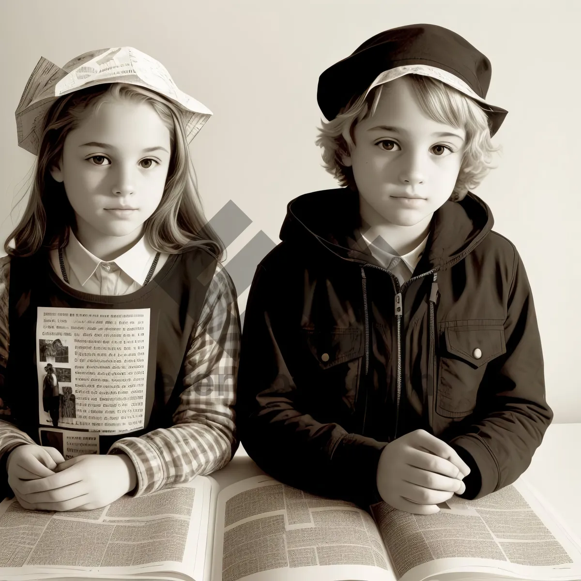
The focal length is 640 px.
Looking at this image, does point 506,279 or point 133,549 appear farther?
point 506,279

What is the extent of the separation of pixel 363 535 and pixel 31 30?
44.9 inches

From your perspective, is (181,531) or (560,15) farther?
(560,15)

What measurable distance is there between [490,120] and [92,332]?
73 cm

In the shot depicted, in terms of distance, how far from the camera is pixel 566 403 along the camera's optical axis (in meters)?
1.55

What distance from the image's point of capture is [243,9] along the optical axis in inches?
50.7

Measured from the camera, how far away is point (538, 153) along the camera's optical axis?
1404mm

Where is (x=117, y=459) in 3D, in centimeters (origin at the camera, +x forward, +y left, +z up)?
(96, 26, -25)

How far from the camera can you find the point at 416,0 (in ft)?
4.31

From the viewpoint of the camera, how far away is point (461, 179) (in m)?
1.09

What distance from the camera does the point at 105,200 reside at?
3.19 feet

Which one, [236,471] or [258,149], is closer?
[236,471]

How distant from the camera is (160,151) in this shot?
3.28 ft

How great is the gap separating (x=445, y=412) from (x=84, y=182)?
68 cm

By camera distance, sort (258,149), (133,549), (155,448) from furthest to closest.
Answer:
(258,149) → (155,448) → (133,549)

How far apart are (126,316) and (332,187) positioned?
0.57 meters

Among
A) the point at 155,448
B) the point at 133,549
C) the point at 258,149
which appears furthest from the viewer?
the point at 258,149

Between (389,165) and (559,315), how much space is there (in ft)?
2.47

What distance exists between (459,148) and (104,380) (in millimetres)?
667

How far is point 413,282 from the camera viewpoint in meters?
1.03

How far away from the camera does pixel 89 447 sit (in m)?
1.04

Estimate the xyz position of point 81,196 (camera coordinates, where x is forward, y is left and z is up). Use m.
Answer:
(0.98, 0.32, 0.14)

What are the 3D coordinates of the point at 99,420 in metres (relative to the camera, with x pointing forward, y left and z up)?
(1.03, 0.31, -0.21)
